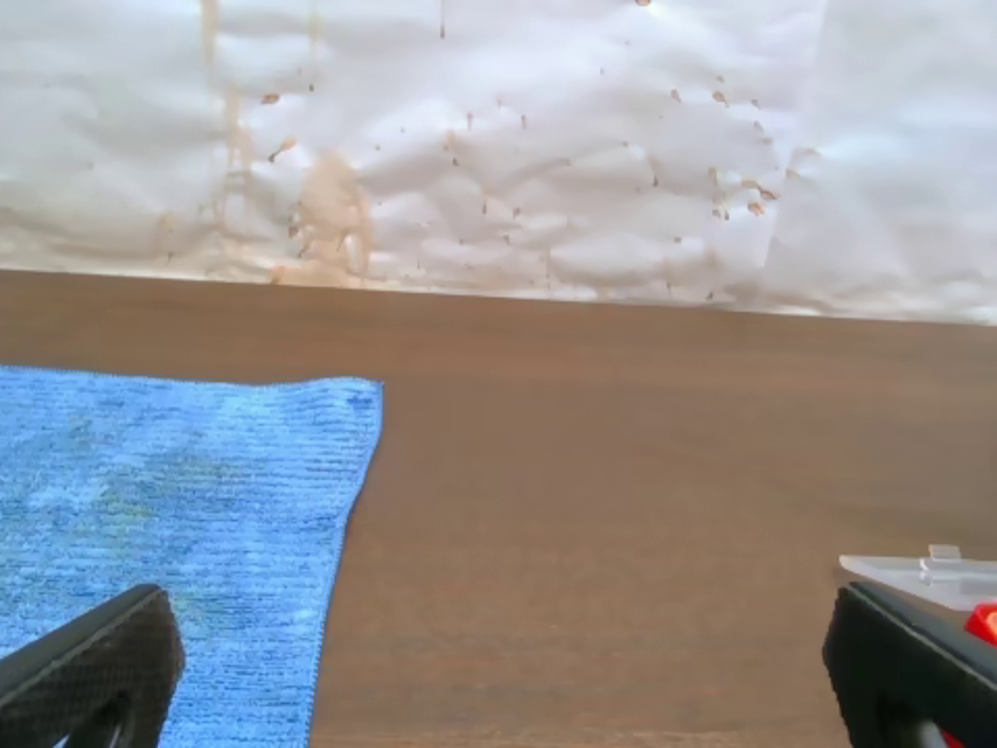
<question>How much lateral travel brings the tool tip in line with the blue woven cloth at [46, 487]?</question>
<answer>left by 247 mm</answer>
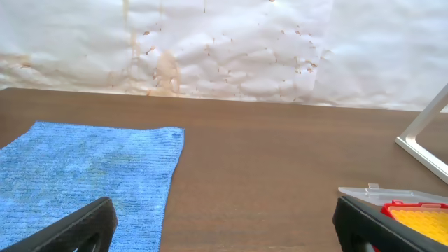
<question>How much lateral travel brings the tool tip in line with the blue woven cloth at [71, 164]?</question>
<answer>left by 247 mm</answer>
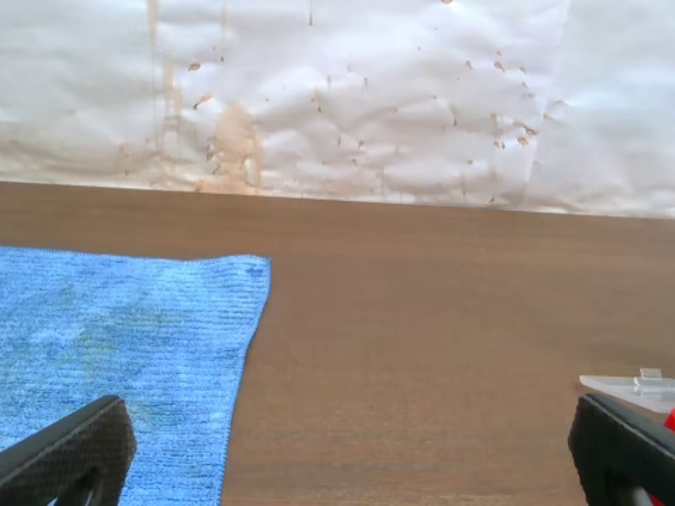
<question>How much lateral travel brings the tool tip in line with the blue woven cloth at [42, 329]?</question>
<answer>left by 247 mm</answer>
